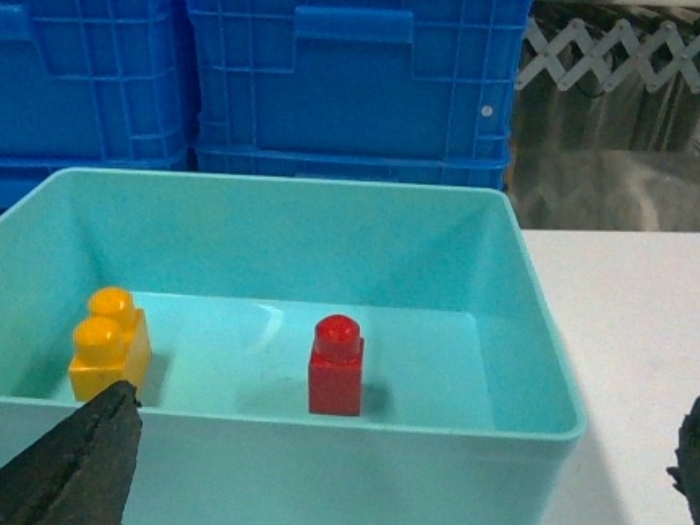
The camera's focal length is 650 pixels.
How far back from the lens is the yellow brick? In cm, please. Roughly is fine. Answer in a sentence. The estimated depth of the yellow brick from the camera is 36 centimeters.
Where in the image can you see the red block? (336, 368)
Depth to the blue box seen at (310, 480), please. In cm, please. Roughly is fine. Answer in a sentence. The camera is separated from the blue box seen at (310, 480) by 26 centimeters.
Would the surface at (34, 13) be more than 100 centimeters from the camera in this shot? no
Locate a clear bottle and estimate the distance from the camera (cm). This image doesn't seem to have a clear bottle in it.
